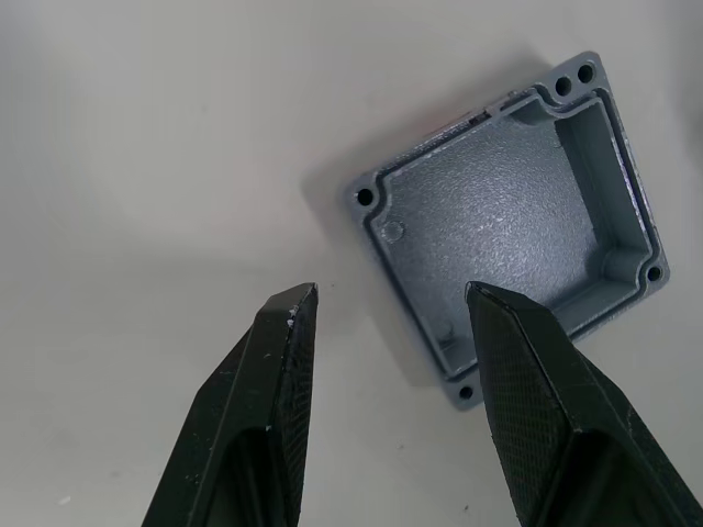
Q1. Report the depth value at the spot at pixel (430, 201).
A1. Approx. 0.119m.

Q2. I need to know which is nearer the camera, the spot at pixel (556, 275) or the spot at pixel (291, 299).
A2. The spot at pixel (291, 299).

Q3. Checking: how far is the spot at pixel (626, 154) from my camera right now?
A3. Approx. 0.119m.

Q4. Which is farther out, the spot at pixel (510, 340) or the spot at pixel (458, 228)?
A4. The spot at pixel (458, 228).

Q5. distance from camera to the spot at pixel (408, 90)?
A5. Approx. 0.118m.

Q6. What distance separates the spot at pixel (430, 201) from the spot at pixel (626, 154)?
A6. Approx. 0.057m.

